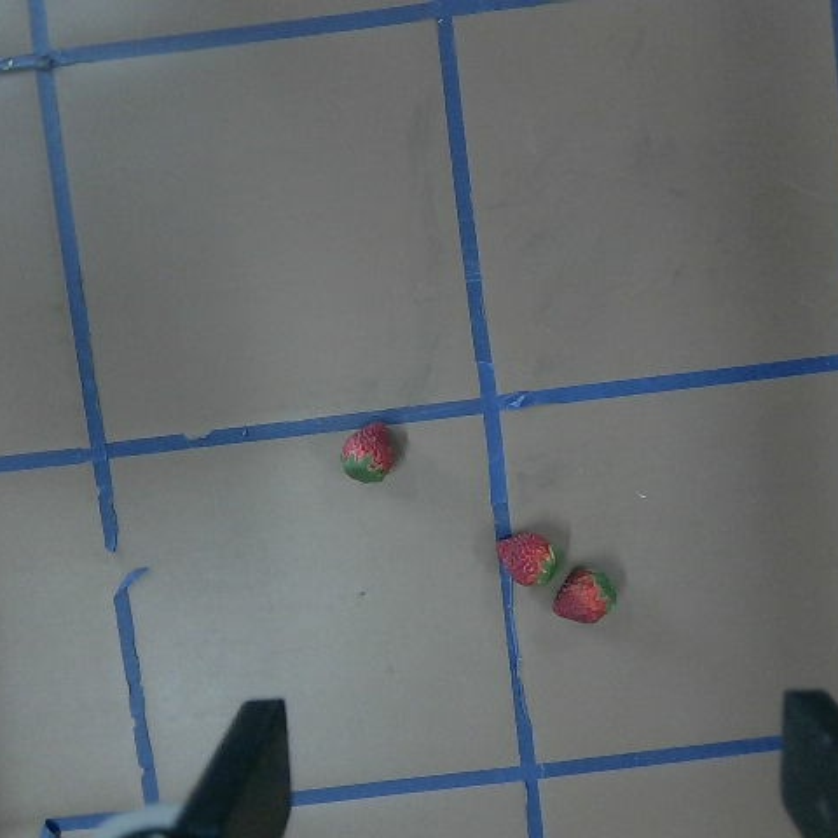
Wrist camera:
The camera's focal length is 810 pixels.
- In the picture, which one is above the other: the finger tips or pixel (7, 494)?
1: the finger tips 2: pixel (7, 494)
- 2
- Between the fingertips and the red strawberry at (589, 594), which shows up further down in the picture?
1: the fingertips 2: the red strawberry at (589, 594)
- 1
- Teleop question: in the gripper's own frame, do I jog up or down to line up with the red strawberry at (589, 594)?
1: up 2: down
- 2
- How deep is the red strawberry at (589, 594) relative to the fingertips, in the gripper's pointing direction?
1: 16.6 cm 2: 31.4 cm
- 2
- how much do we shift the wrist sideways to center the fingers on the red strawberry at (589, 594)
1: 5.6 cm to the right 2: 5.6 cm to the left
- 1
